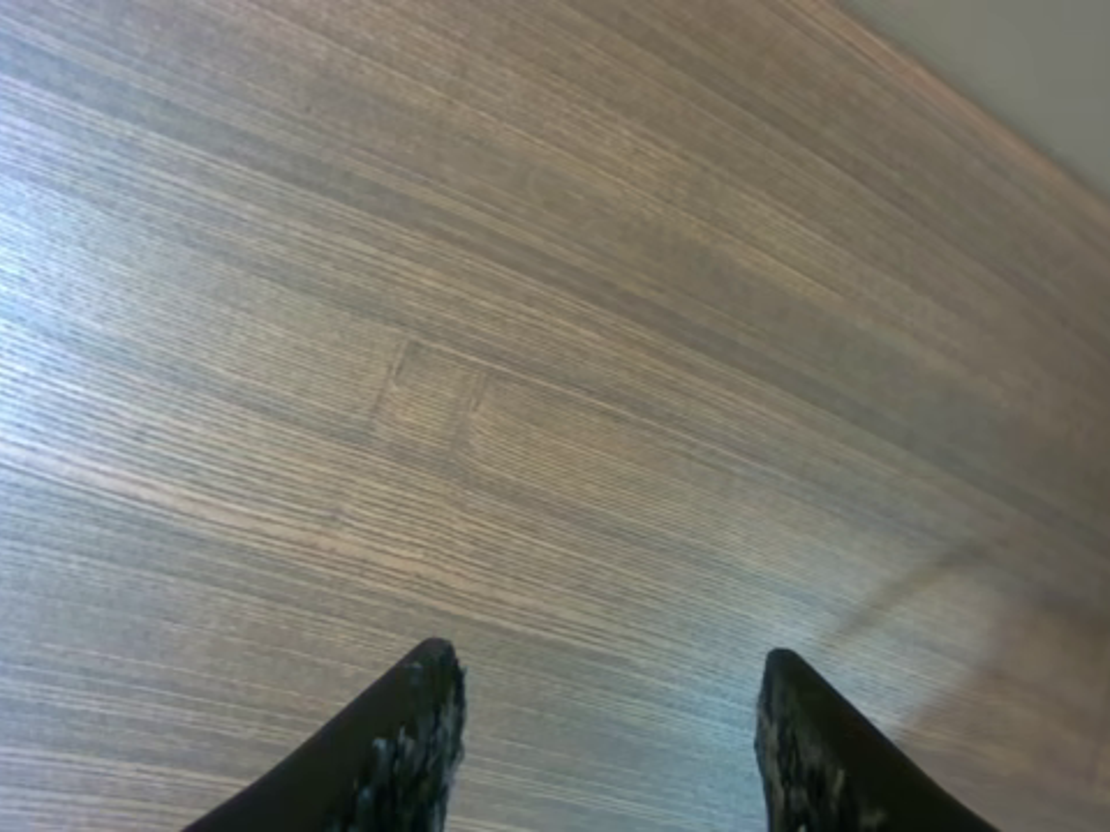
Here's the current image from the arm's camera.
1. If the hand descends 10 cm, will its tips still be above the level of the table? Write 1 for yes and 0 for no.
1
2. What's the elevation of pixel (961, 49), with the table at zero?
~2.1 cm
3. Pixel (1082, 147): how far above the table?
~1.8 cm
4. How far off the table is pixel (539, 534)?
~0.0 cm
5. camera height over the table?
~32.6 cm
